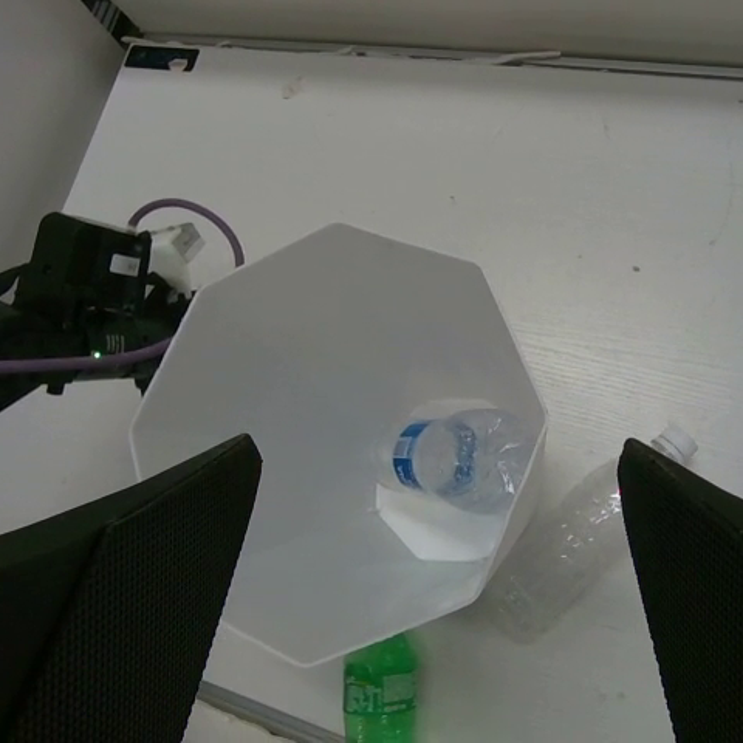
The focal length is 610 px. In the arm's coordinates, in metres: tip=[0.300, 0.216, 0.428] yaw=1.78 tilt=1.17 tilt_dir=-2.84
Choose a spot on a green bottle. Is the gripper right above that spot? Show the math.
Green bottle: pixel (380, 672)
Going straight down, the gripper lands at: (561, 521)
Offset right in the picture ≈ -0.146 m
Offset up in the picture ≈ -0.121 m
Picture right, in the arm's axes = (cos(yaw), sin(yaw)) = (cos(1.78), sin(1.78)) = (-0.208, 0.978)
Picture up, in the arm's axes = (-sin(yaw), cos(yaw)) = (-0.978, -0.208)
Move = offset right × picture right + offset up × picture up = -0.146 × (-0.208, 0.978) + (-0.121) × (-0.978, -0.208) = (0.149, -0.118) m
New position = tip + move = (0.300, 0.216) + (0.149, -0.118) = (0.449, 0.098) m
Length of the move = √(0.149² + (-0.118)²) = 0.190 m
Lined up (within 0.02 m)? 0.190 ≥ 0.02, so no
